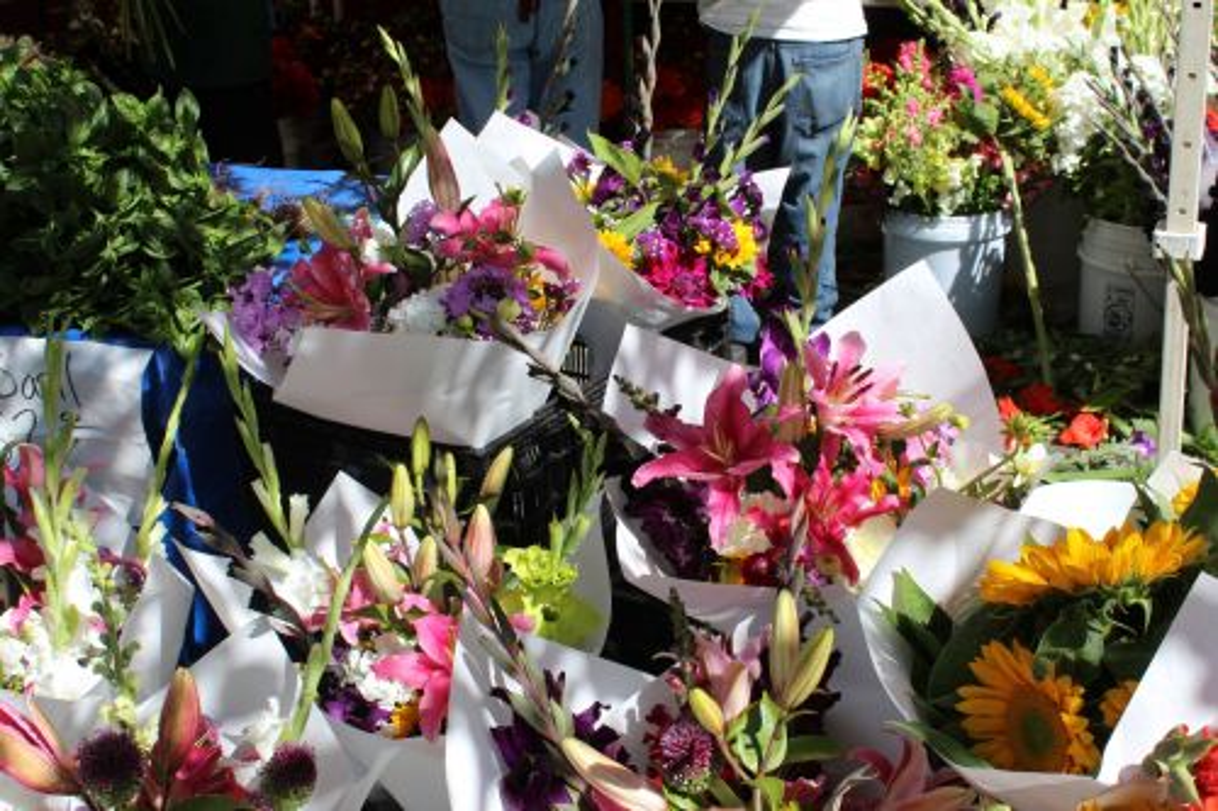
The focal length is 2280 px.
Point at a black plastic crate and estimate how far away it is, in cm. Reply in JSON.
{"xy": [381, 449], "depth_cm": 289.5}
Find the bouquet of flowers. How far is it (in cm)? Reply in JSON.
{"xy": [393, 595], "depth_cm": 243.7}
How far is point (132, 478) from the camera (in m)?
2.870
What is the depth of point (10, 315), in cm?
334.3
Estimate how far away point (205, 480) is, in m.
3.328
